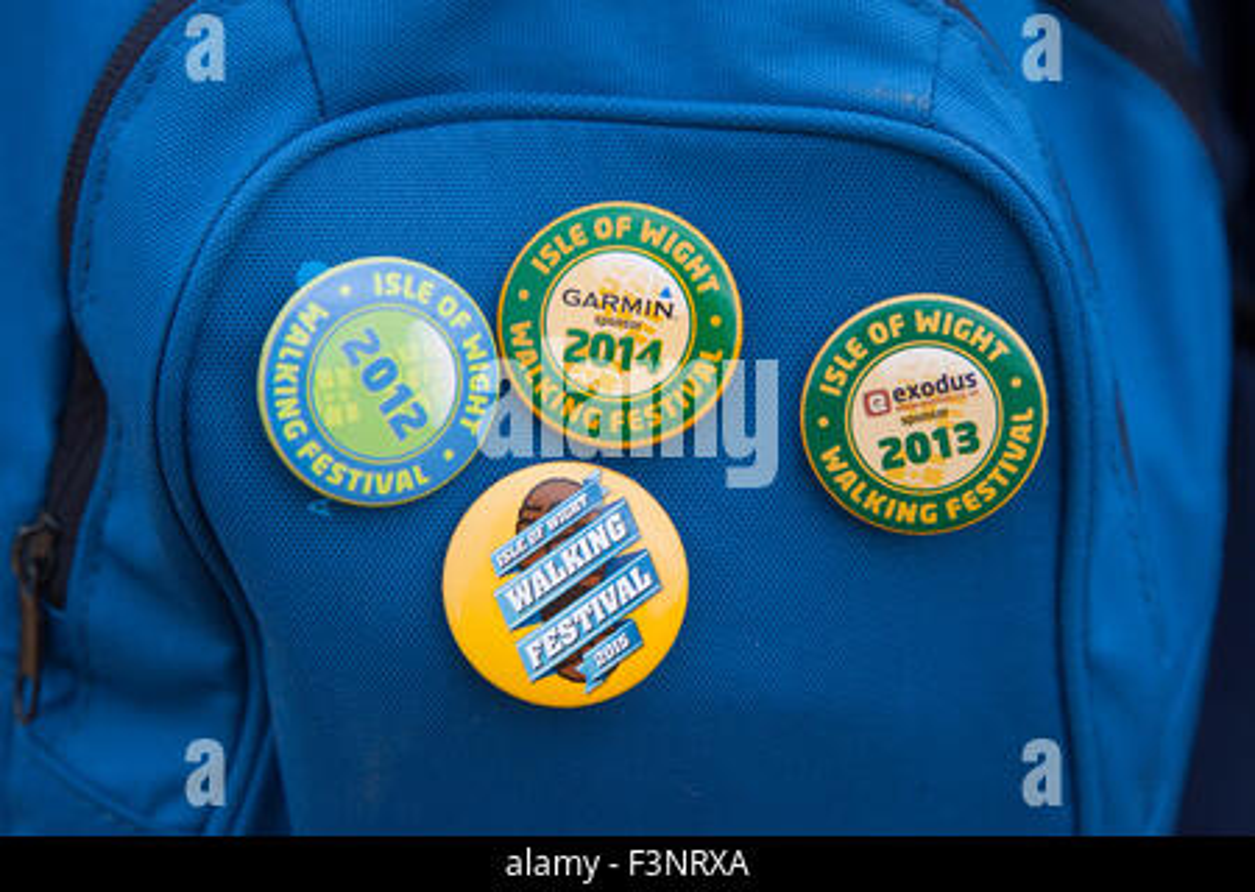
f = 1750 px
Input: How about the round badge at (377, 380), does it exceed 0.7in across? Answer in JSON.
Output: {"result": true}
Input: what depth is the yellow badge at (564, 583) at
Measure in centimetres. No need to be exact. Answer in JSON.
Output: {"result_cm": 27}
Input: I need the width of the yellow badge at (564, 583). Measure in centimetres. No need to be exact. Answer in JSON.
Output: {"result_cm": 4}
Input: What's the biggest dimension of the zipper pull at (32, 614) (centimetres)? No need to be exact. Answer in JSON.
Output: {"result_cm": 4}
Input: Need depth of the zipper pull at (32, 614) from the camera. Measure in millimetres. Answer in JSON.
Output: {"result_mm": 301}
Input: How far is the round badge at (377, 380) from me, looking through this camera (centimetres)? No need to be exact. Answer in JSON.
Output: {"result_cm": 26}
